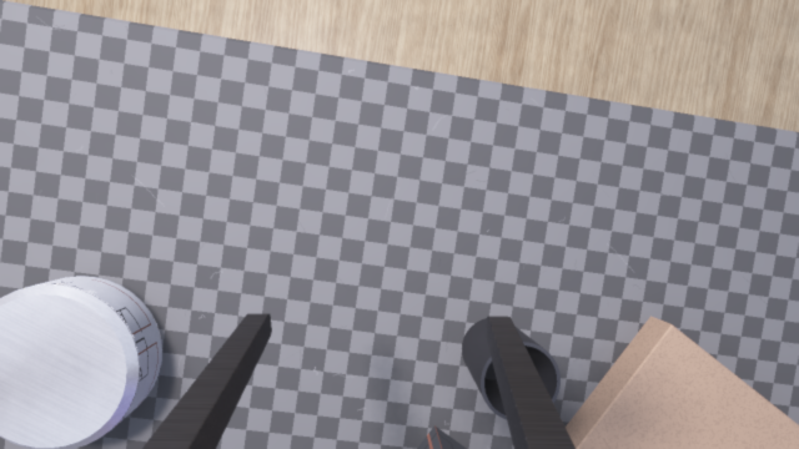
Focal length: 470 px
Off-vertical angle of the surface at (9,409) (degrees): 90 deg
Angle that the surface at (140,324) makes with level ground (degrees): 90 deg
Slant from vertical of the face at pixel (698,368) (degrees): 90 deg
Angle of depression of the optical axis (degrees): 85 deg
